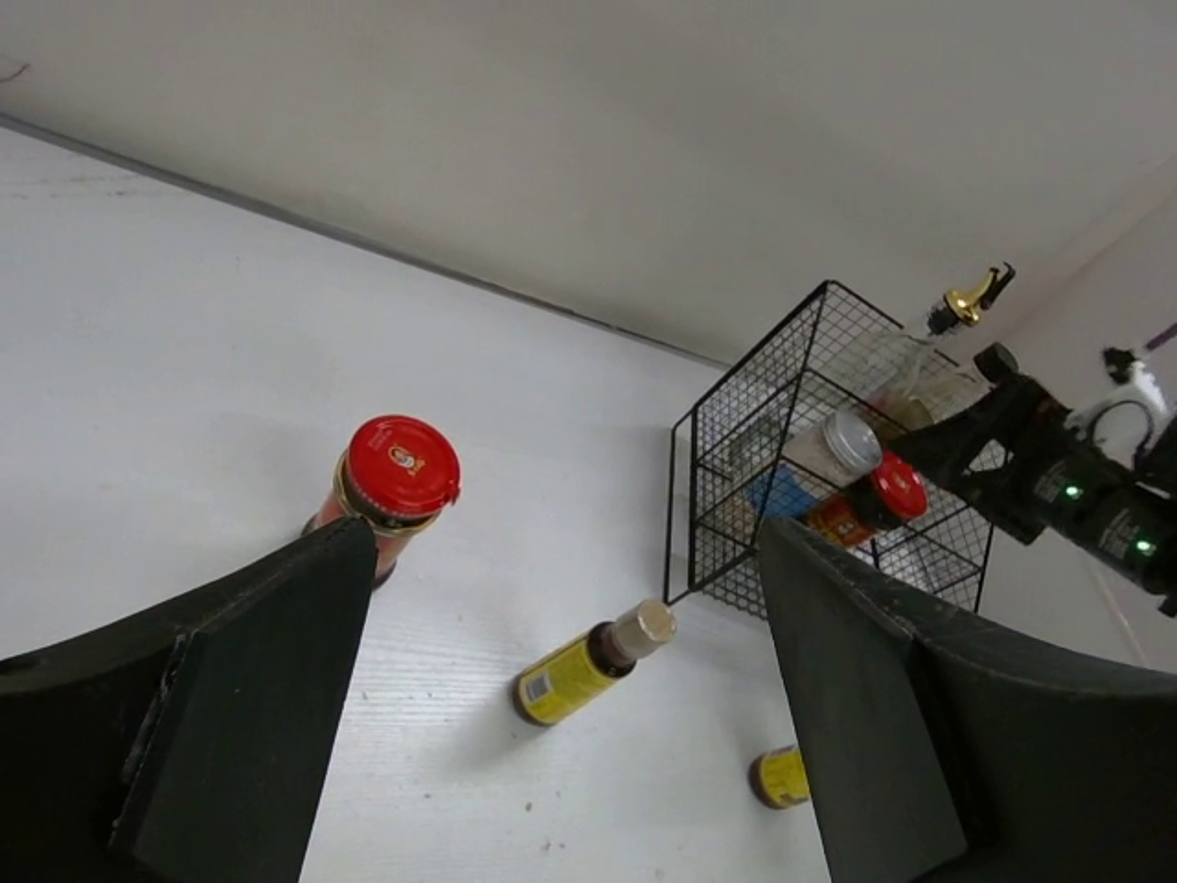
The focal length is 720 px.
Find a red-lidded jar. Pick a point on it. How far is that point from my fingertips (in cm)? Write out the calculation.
Where the fingertips would meet: at (564, 531), depth: about 14.9 cm
Red-lidded jar: at (398, 473), depth: about 39.7 cm
Forward = object depth - fingertip depth = 39.7 - 14.9 = 24.8 cm
Right of the fingertips: about -10.2 cm
Down from the fingertips: about -0.5 cm
Total distance = sqrt(forward^2 + right^2 + down^2) = sqrt(24.8^2 + (-10.2)^2 + (-0.5)^2) = 26.8 cm
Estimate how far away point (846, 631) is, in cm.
10.1
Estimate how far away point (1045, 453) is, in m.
0.50
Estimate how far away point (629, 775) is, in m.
0.53
